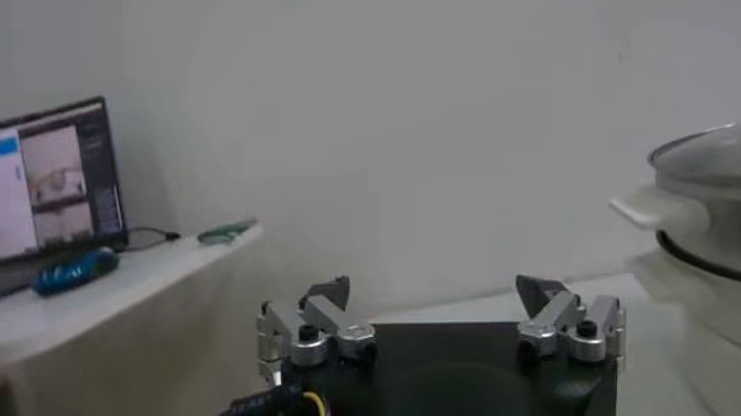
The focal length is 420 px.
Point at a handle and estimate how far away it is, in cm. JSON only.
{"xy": [657, 209], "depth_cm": 31.5}
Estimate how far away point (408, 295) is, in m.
0.718
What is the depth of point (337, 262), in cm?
72.8
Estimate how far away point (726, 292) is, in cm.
29.0
